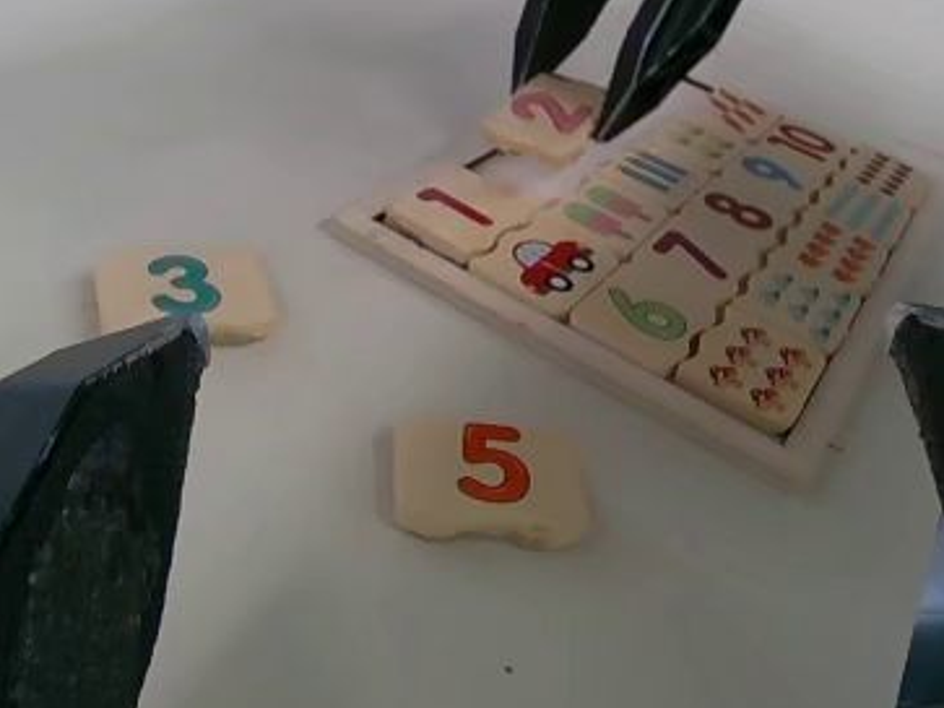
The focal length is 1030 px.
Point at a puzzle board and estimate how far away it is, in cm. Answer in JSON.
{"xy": [719, 264], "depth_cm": 27.6}
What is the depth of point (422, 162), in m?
0.298
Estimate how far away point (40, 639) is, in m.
0.065
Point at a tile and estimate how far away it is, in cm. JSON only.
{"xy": [498, 480], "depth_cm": 19.2}
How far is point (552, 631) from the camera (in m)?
0.173
